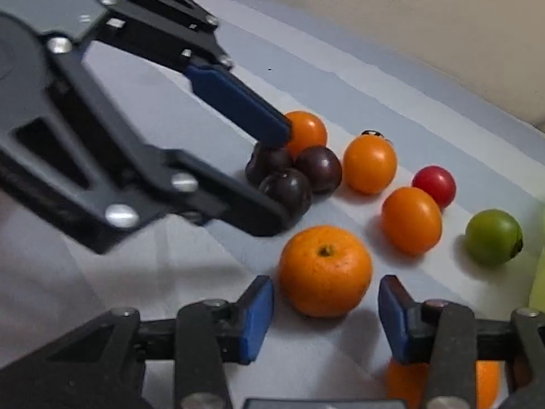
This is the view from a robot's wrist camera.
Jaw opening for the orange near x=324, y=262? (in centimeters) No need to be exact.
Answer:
Approximately 3 cm
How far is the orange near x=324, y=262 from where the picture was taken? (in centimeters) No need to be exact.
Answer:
Approximately 14 cm
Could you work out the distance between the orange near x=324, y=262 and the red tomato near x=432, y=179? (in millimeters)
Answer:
Approximately 108 mm
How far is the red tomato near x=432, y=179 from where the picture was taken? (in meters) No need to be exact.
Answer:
Approximately 0.22 m
